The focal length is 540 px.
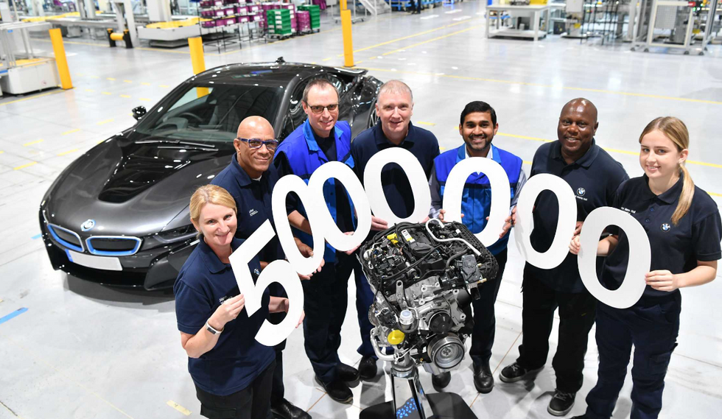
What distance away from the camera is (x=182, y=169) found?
4395 mm

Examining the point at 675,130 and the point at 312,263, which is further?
the point at 312,263

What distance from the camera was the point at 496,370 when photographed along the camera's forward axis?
11.2 ft

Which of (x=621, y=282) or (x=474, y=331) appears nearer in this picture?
(x=621, y=282)

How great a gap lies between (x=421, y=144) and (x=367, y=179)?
42cm

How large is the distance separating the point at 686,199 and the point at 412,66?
10399 millimetres

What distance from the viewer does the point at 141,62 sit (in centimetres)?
1401

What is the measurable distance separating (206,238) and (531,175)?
1.71m

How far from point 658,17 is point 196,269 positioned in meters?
13.9

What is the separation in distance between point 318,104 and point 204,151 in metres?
2.08

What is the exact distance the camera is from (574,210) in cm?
257

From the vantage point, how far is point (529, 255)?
279 cm

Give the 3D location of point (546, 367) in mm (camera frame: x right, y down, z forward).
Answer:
(1176, 1005, 3406)

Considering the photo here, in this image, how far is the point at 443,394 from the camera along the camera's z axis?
3.11 meters

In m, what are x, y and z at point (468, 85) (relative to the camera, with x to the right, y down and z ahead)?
(2.08, -2.40, 10.35)

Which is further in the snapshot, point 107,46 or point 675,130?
point 107,46

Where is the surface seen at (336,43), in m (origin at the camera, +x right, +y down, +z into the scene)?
(-0.70, -4.71, 15.27)

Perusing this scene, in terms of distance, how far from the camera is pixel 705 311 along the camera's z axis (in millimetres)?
3824

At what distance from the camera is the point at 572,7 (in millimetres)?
13977

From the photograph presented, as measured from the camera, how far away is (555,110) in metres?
8.55

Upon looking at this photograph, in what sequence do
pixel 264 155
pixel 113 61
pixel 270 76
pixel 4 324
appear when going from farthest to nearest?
pixel 113 61
pixel 270 76
pixel 4 324
pixel 264 155

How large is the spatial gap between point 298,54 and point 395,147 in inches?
458

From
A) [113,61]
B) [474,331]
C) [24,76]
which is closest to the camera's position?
[474,331]
